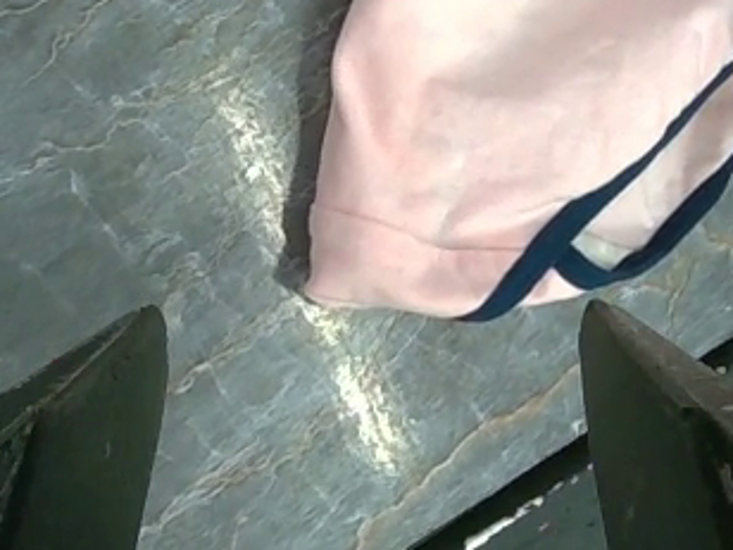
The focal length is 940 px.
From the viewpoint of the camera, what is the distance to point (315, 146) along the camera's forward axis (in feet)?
0.737

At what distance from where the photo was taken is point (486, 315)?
0.229 meters

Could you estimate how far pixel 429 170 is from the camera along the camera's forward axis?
0.226m

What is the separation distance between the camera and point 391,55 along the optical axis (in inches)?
8.46

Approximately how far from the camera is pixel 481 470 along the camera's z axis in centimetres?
25.5

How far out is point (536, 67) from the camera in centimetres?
23.1

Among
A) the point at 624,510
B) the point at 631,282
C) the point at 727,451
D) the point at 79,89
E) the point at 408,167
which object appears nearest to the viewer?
the point at 727,451

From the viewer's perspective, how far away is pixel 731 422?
0.096 metres

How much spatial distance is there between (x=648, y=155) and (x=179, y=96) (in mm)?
120

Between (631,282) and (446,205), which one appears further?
(631,282)

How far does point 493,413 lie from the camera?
0.254 m

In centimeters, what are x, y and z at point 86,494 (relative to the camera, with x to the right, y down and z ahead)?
(-3.3, 2.6, 11.3)

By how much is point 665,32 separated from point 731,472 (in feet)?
0.570

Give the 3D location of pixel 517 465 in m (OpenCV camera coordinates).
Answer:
(0.042, 0.052, 0.260)

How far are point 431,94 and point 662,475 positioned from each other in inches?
5.35

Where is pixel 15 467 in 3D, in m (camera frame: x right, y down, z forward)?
(-0.034, 0.018, 0.091)

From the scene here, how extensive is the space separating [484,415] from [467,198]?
0.201 feet

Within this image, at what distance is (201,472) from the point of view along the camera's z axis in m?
0.224

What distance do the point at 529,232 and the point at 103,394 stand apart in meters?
0.141

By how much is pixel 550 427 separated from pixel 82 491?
0.175 meters

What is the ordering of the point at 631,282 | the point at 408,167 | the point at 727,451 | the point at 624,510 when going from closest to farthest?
the point at 727,451, the point at 624,510, the point at 408,167, the point at 631,282

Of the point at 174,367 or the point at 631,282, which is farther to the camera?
the point at 631,282

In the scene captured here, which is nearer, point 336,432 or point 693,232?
point 336,432
